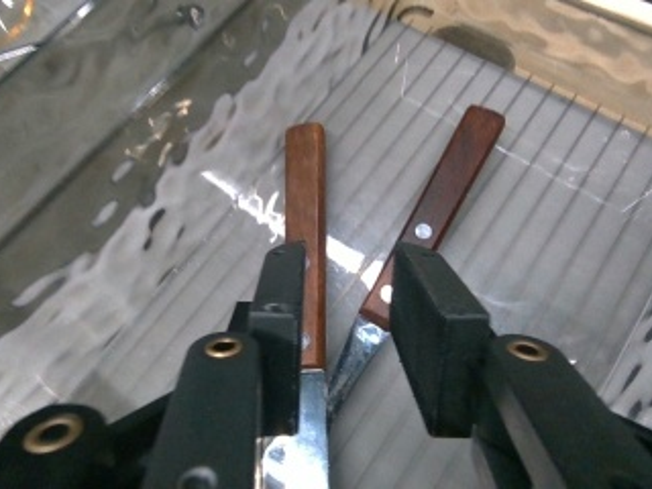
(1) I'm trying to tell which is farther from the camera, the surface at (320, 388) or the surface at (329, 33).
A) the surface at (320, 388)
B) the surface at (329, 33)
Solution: B) the surface at (329, 33)
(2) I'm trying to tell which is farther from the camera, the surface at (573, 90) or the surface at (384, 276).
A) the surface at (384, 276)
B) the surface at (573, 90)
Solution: B) the surface at (573, 90)
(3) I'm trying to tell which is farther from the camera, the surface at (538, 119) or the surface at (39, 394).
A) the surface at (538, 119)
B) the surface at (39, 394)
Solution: A) the surface at (538, 119)
